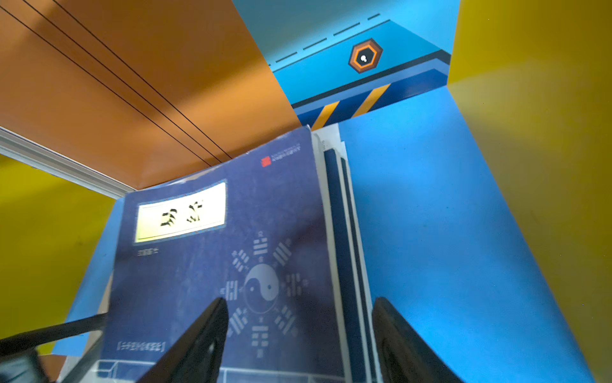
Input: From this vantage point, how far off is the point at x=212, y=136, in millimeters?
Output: roughly 465 millimeters
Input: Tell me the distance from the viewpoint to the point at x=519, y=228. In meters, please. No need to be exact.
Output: roughly 0.13 meters
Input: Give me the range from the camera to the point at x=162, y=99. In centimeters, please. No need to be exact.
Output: roughly 39 centimeters
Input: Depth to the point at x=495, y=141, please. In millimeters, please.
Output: roughly 132 millimeters
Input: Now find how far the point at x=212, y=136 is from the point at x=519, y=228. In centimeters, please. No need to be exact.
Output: roughly 48 centimeters
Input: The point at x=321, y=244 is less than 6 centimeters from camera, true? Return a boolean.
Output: false
